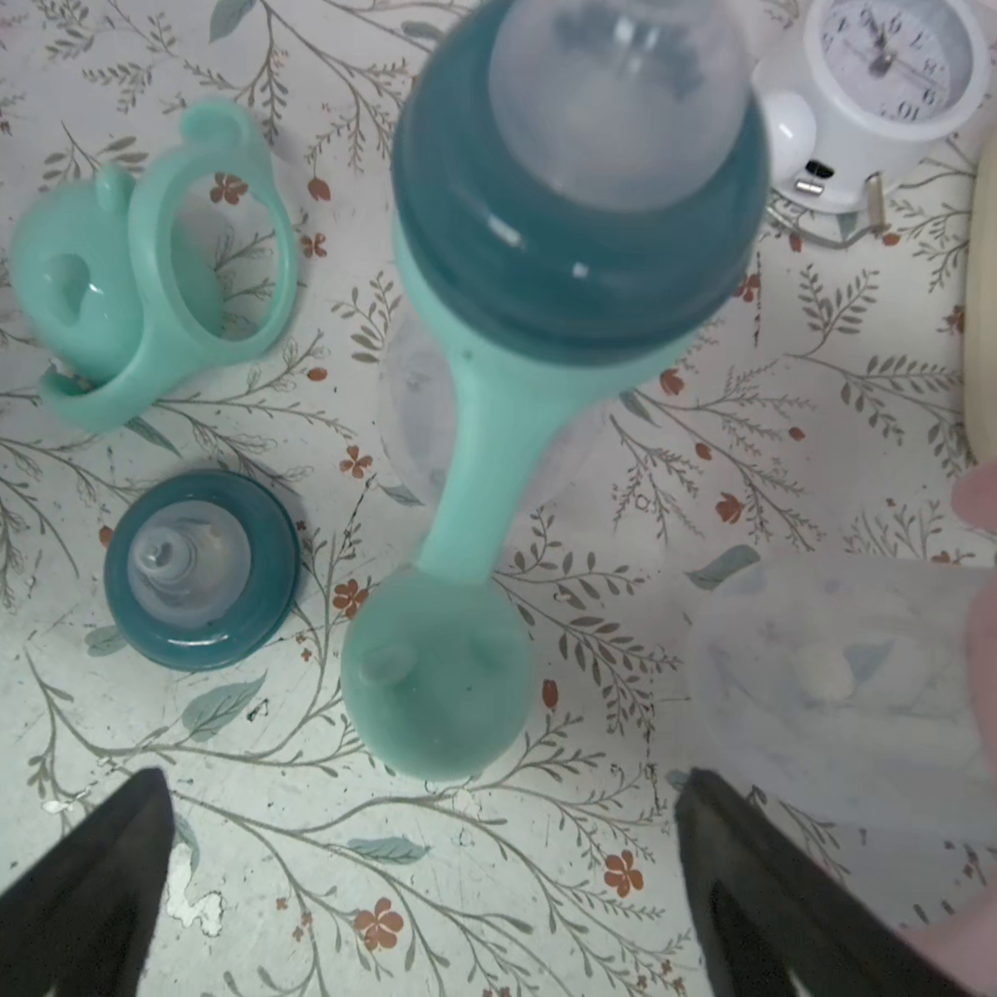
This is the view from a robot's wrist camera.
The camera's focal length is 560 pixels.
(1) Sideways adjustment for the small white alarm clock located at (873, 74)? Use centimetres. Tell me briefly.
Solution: About 19.4 centimetres to the right, I think.
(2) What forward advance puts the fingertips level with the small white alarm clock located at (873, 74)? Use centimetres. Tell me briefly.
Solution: 23.3 centimetres forward.
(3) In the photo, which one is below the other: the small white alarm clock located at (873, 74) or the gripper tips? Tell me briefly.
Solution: The gripper tips appear below the small white alarm clock located at (873, 74) in the photo.
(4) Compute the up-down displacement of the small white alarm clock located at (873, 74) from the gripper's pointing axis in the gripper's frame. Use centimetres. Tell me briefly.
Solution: About 13.1 centimetres up.
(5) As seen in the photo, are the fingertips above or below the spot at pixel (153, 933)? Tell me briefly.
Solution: In the photo, the fingertips are above the spot at pixel (153, 933).
